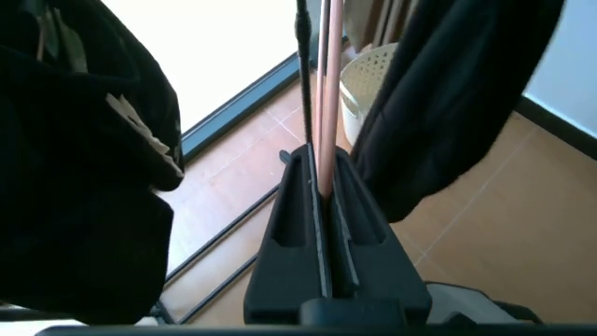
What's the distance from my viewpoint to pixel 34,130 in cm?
26.5 centimetres
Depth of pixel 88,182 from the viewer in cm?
33.0 centimetres
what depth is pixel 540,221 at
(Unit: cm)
117.5 centimetres
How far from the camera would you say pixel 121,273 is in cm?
38.1 centimetres
